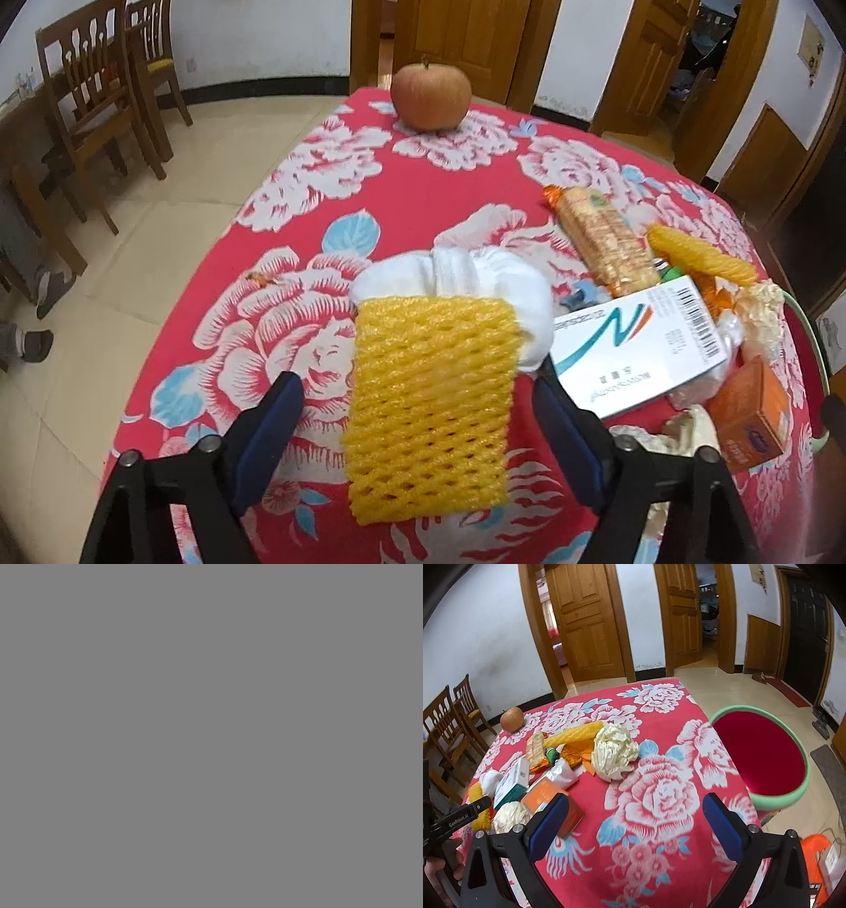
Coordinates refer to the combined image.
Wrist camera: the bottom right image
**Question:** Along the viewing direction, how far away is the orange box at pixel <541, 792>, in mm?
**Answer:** 142 mm

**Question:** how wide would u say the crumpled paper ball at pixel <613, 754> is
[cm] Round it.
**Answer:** 6 cm

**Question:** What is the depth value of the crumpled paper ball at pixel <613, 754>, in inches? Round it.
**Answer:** 7 in

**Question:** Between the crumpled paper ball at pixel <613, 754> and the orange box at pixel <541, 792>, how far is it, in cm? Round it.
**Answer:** 9 cm

